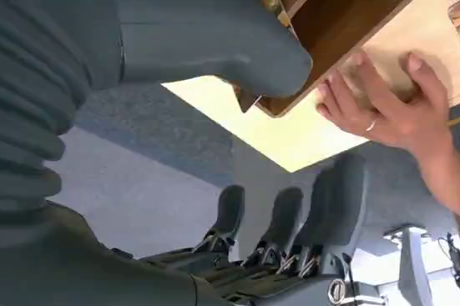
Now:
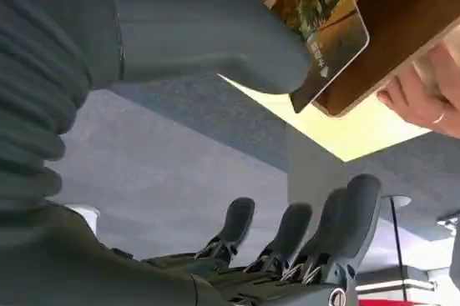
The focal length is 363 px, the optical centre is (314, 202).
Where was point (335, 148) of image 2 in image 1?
[279, 158]
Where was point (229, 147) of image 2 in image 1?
[173, 169]
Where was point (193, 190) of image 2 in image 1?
[135, 215]
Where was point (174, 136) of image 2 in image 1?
[115, 158]
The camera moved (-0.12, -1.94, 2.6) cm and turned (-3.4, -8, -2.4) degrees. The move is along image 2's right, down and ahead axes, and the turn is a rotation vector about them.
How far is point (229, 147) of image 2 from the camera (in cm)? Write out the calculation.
In image 1: (173, 169)
Lens distortion: small
Without the rotation = (173, 169) rotated by (3.4, 8, 2.4) degrees = (230, 144)
Parallax in y = 144 - 147 = -3 px, too small to triangulate
Depth: about 205.3 cm
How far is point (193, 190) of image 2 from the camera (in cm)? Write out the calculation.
In image 1: (135, 215)
Lens distortion: small
Without the rotation = (135, 215) rotated by (3.4, 8, 2.4) degrees = (194, 187)
Parallax in y = 187 - 190 = -3 px, too small to triangulate
Depth: about 251.3 cm
